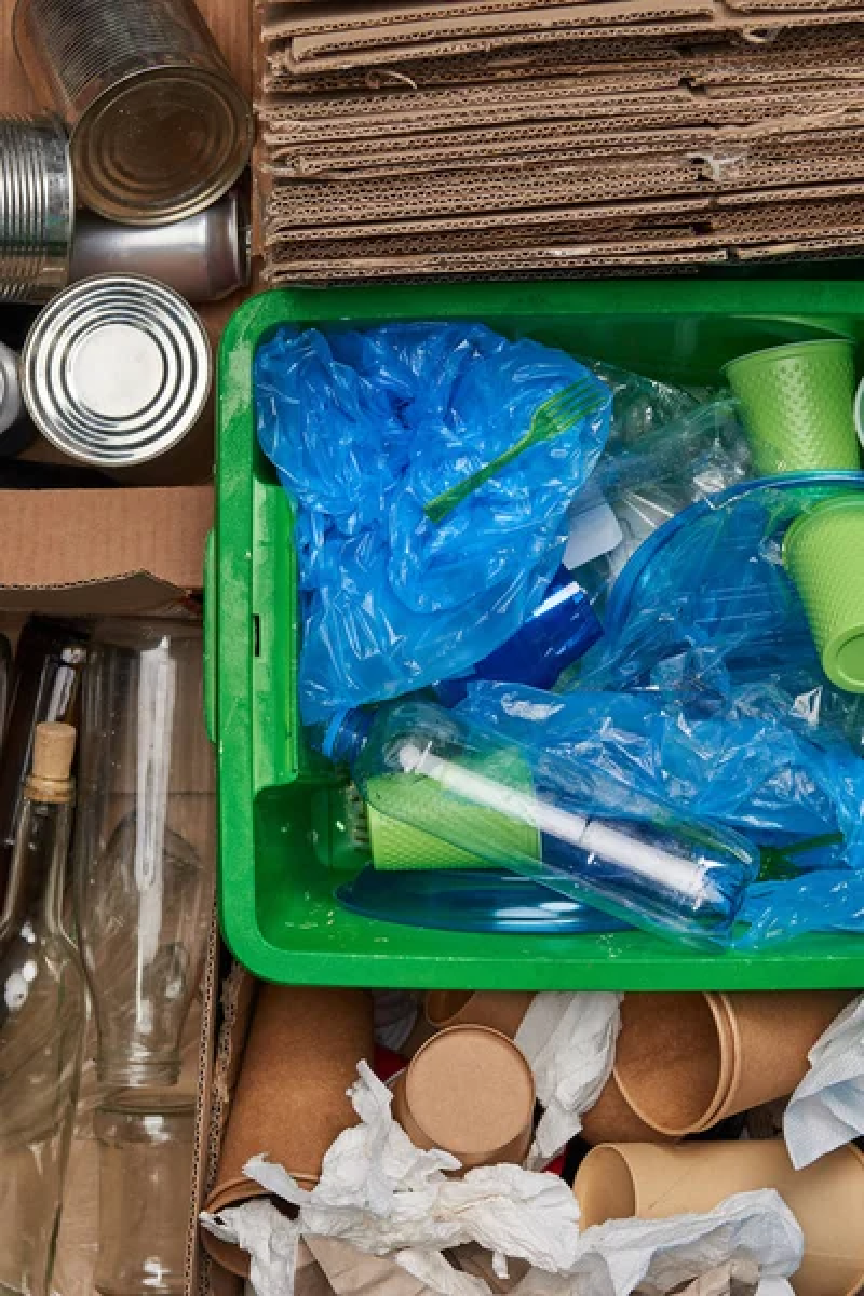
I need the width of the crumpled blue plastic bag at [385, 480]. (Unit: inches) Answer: 6.0
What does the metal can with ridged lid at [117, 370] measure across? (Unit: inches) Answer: 3.1
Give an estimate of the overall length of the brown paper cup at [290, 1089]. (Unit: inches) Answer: 4.7
